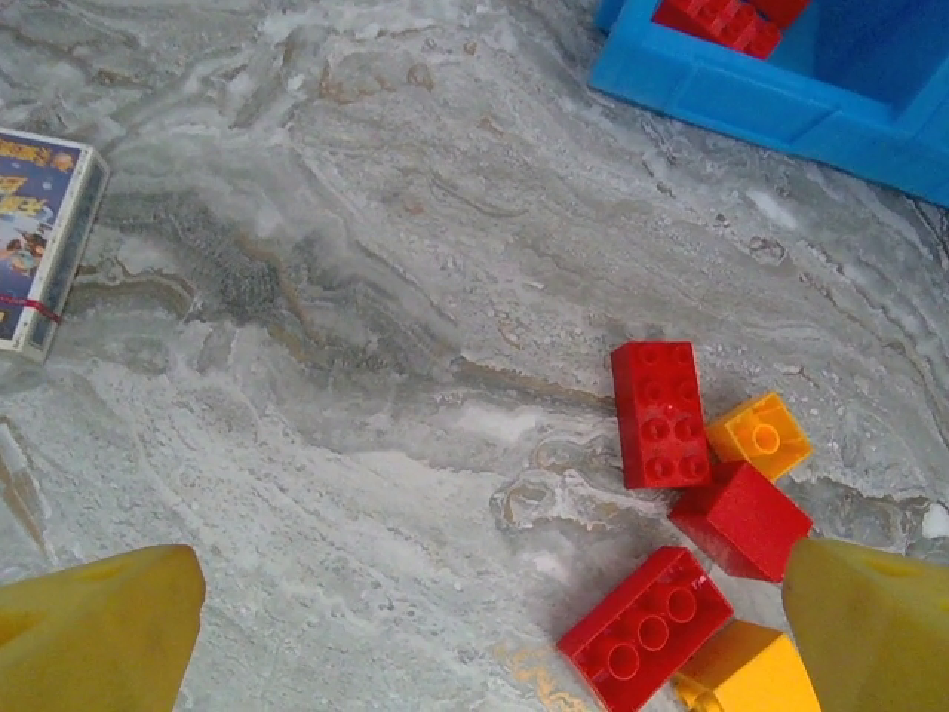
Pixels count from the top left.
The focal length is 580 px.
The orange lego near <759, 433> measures four centimetres across.
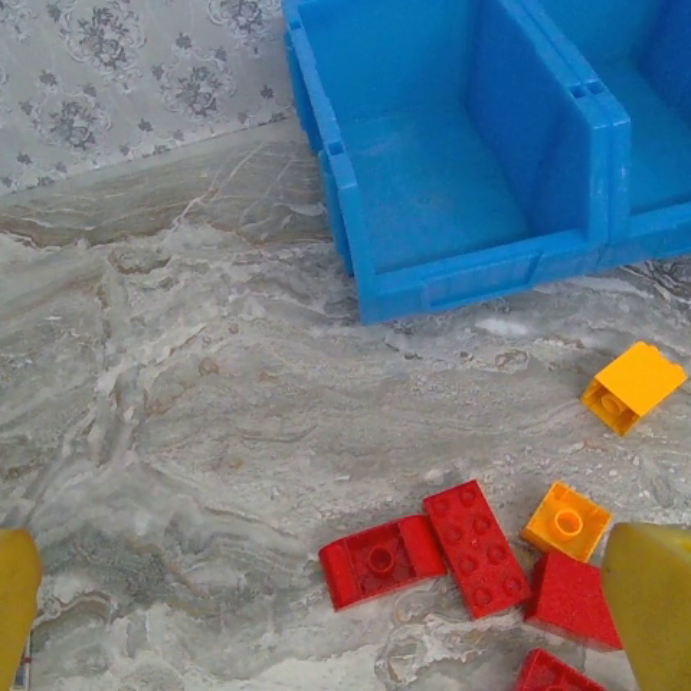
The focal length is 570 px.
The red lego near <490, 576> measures three centimetres across.
